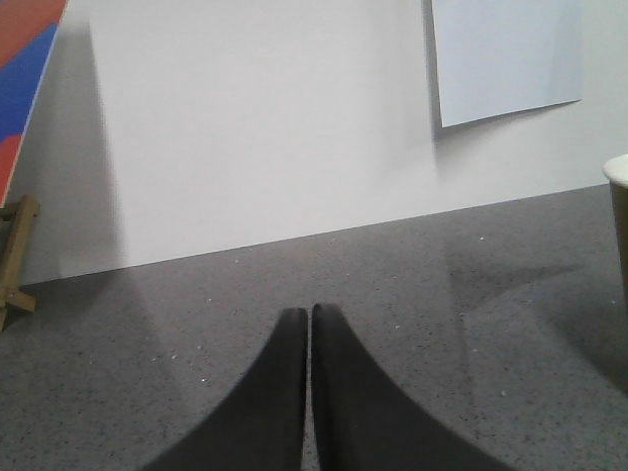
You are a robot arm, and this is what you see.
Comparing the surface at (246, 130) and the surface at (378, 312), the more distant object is the surface at (246, 130).
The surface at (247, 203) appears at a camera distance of 67 cm.
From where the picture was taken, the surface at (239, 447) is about 7 cm away.
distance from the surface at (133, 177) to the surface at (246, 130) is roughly 16 cm
